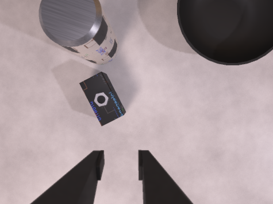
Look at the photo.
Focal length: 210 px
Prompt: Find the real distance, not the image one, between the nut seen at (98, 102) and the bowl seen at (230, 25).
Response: Straight-line distance, the nut seen at (98, 102) to the bowl seen at (230, 25): 21.1 cm.

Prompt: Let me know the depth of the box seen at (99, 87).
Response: The range from the camera to the box seen at (99, 87) is 26.6 cm.

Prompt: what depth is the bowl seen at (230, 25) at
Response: From where the picture was taken, the bowl seen at (230, 25) is about 29.3 cm away.

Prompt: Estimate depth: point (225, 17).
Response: Point (225, 17) sits 29.3 cm from the camera.

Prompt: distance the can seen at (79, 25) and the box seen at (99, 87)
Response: The straight-line distance between the can seen at (79, 25) and the box seen at (99, 87) is 10.6 cm.

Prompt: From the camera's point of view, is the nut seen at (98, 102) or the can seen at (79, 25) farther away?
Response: In this photo, of the can seen at (79, 25) and the nut seen at (98, 102), the more distant one is the nut.

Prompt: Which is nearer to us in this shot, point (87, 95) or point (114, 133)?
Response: In the depth comparison of point (87, 95) and point (114, 133), the closer one is point (87, 95).

